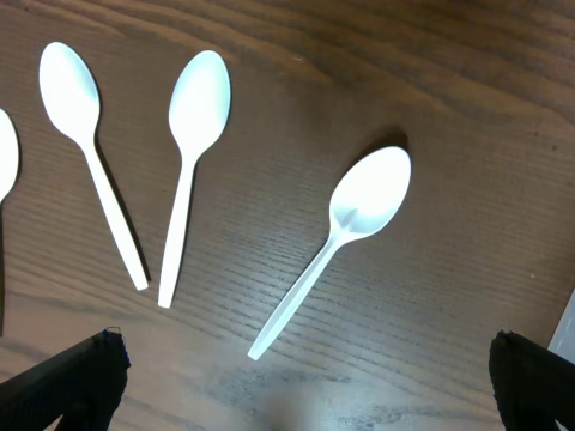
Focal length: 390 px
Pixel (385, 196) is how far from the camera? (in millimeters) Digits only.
225
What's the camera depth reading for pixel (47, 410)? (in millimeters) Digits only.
72
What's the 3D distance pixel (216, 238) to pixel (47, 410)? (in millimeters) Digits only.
187
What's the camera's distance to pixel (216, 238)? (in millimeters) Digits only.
258
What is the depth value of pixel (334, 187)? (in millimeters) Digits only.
241
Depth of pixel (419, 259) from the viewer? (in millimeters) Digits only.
240
